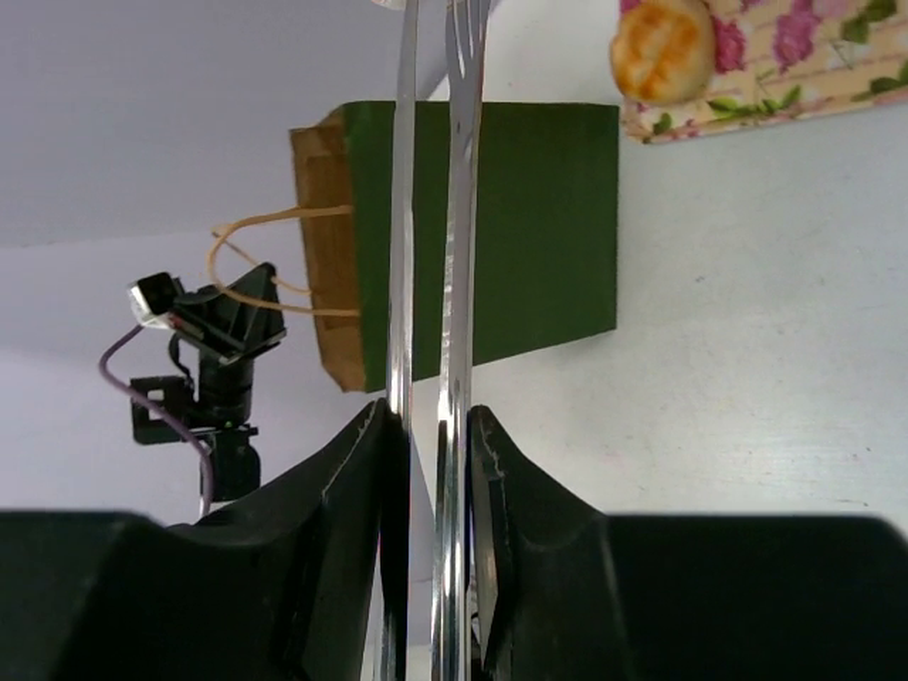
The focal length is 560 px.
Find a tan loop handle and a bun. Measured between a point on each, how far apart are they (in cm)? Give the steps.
Tan loop handle: at (291, 213), depth ~ 47.8 cm
Bun: at (663, 46), depth ~ 40.0 cm
Difference in the image plane ~ 31.0 cm
Depth difference = 47.8 - 40.0 = 7.8 cm
Straight-line distance = sqrt(difference in the image plane**2 + depth difference**2) = sqrt(31.0**2 + 7.8**2) = 32.0 cm
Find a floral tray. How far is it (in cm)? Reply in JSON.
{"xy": [796, 60], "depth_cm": 36.3}
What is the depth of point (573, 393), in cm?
63.3
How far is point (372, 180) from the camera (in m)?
0.39
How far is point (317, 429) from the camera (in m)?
1.02
